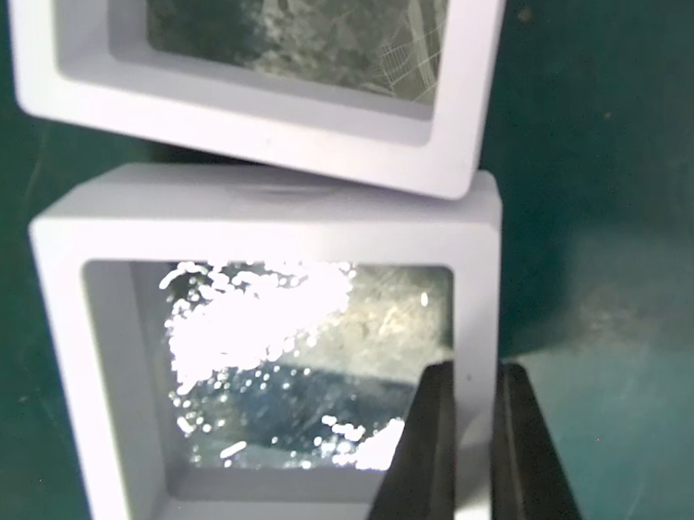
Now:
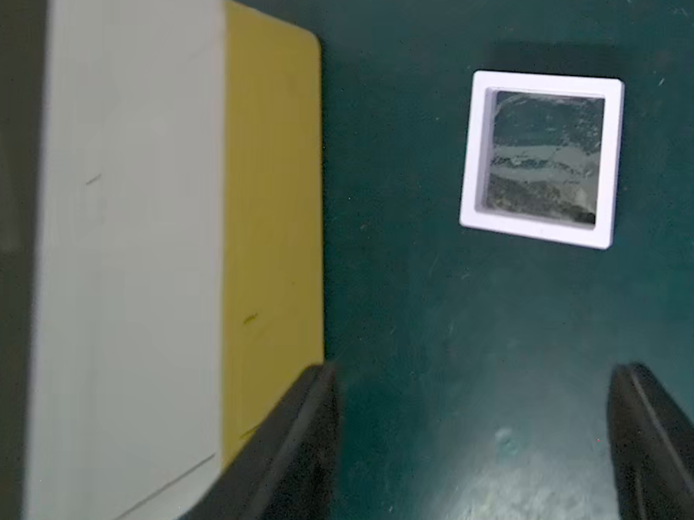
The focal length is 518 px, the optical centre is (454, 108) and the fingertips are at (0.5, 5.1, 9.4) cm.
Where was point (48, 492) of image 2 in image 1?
out of view
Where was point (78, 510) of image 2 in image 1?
out of view
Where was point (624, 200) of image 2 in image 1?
[516, 51]
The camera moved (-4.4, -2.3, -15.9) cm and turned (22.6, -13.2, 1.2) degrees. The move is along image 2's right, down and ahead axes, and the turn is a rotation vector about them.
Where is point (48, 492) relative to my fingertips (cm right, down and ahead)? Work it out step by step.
Same point in image 1: out of view, so can't triangulate
Depth: about 14.2 cm
Right of the camera: about -11.2 cm
Down from the camera: about 9.9 cm
From the fingertips = (right, down, depth) - fingertips = (-11.2, 9.9, 14.2) - (0.5, 5.1, 9.4) = (-11.7, 4.8, 4.8) cm
Would closing now pinch that exact spot? no
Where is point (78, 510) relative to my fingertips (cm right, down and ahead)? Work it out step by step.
Same point in image 1: out of view, so can't triangulate
Depth: about 14.8 cm
Right of the camera: about -10.8 cm
Down from the camera: about 10.8 cm
From the fingertips = (right, down, depth) - fingertips = (-10.8, 10.8, 14.8) - (0.5, 5.1, 9.4) = (-11.3, 5.7, 5.4) cm
Would closing now pinch that exact spot? no
